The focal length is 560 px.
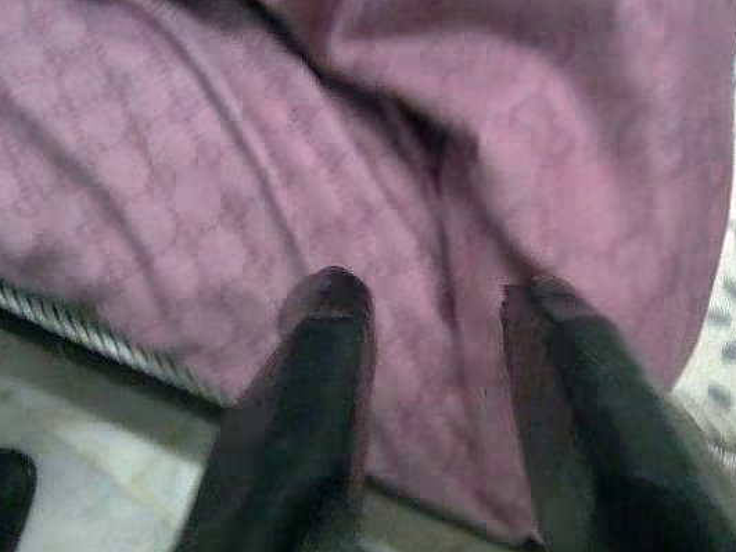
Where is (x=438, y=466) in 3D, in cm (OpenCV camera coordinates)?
(2.0, 5.5, 16.0)

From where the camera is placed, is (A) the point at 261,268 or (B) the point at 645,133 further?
(A) the point at 261,268

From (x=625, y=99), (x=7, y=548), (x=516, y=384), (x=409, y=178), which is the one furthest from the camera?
(x=7, y=548)

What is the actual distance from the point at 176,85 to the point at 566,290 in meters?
0.137

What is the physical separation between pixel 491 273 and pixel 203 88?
0.108 m

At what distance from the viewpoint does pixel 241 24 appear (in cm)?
17.9

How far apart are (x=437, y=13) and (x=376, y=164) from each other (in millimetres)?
49

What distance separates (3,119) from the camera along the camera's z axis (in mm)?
186

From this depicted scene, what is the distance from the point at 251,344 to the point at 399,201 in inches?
2.58

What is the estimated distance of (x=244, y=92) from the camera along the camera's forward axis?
174 millimetres

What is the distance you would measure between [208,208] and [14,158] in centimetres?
6.9

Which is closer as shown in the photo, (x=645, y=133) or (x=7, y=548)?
(x=645, y=133)

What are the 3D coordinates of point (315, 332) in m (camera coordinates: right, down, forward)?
(-0.007, 0.008, 0.074)

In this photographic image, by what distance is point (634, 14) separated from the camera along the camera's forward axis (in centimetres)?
11.3

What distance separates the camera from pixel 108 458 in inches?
23.24

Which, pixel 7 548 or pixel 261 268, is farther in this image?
pixel 7 548

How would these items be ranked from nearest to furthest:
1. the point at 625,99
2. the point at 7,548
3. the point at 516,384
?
the point at 516,384
the point at 625,99
the point at 7,548

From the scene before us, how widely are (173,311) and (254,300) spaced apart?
0.028 m

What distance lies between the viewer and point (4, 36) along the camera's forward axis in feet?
0.612

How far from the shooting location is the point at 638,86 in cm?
11.9

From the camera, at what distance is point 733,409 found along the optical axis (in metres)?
0.171

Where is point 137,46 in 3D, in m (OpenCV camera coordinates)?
(-0.074, -0.074, 0.183)

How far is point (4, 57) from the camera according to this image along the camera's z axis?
0.185 meters
